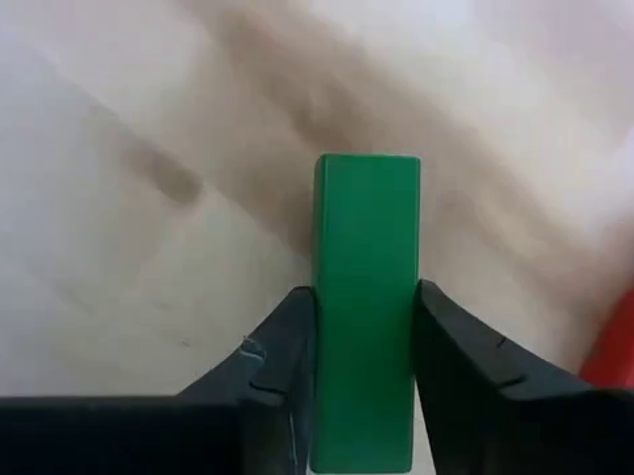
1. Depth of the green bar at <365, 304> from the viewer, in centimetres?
9.6 centimeters.
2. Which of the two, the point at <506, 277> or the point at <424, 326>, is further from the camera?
The point at <506, 277>.
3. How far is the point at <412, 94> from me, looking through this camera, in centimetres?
13.7 centimeters.
